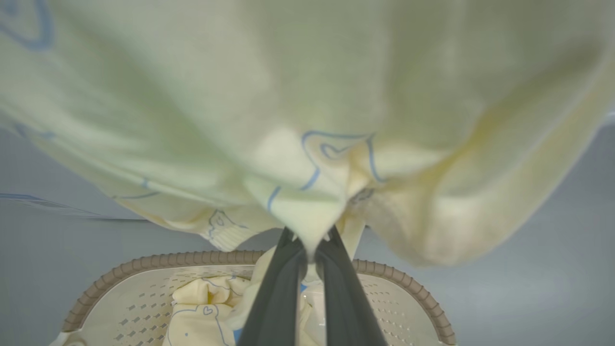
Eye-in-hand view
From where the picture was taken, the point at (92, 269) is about 0.285 m away.
